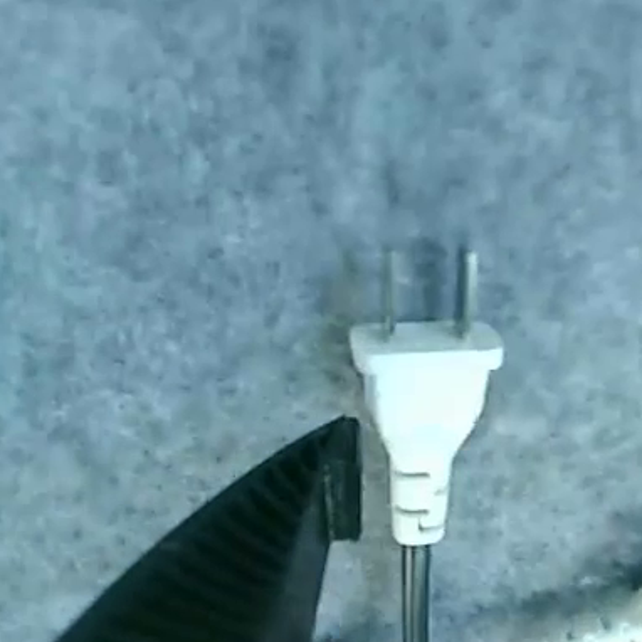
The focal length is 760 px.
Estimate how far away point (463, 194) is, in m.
0.123
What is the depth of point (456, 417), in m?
0.116
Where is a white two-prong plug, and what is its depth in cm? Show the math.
Pixel: (424, 372)
Edge pixels: (368, 409), (487, 381)
Span in the image = √((487 - 368)² + (409 - 381)²) = 122 px
Actual span ≈ 1.9 cm
Distance = focal length × actual span / span in the image = 760 × 1.9 / 122 = 11.8 cm
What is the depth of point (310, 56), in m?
0.114
